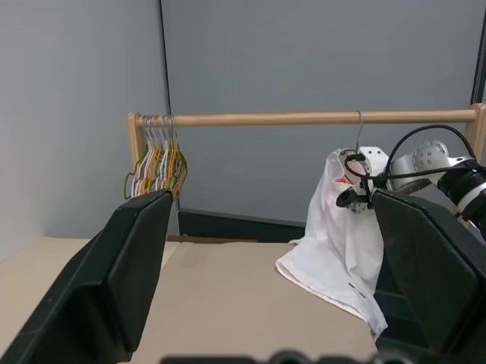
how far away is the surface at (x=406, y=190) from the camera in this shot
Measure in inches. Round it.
The depth is 18 in.
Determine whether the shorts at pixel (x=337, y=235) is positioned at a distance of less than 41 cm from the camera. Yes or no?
no
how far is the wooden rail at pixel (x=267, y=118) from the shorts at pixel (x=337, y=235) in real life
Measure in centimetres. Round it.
That's roughly 31 cm.
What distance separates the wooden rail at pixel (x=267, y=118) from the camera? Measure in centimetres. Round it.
70 cm.
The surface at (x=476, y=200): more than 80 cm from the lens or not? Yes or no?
no
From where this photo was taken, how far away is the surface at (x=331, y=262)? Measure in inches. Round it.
The depth is 25 in.
